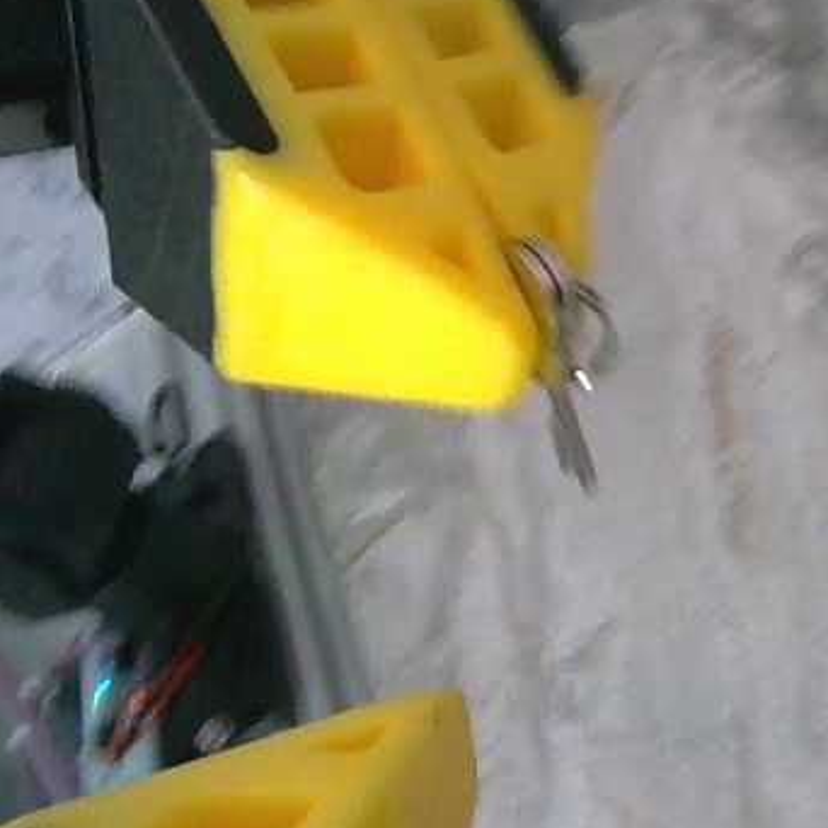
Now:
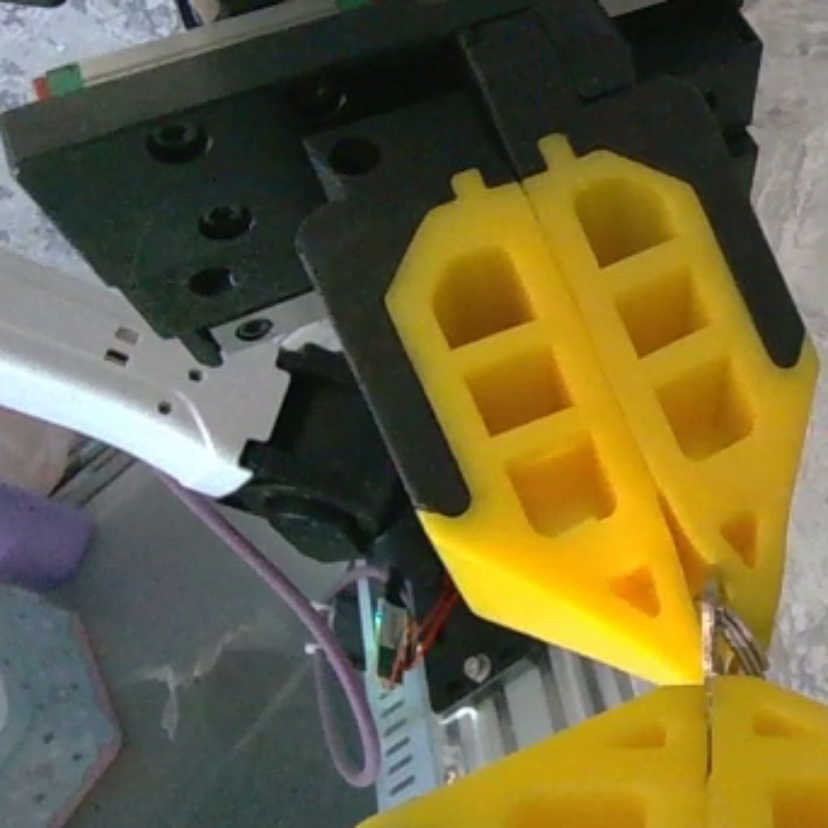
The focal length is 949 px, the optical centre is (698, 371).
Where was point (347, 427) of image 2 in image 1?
[59, 464]
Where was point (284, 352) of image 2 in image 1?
out of view
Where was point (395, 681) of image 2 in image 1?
[114, 762]
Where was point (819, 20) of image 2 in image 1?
[597, 67]
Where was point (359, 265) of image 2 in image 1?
moved
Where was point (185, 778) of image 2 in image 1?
out of view
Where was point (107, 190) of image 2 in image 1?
moved
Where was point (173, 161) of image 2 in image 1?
moved
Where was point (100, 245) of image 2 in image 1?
moved
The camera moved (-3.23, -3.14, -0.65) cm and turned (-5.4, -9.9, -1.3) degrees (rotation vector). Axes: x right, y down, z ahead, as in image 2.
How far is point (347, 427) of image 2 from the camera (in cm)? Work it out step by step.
Match in image 1: (59, 464)
Lens distortion: too large to triangulate
Depth ≈ 43.8 cm
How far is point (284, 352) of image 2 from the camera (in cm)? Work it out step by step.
Match in image 1: out of view, so can't triangulate
Depth ≈ 42.7 cm
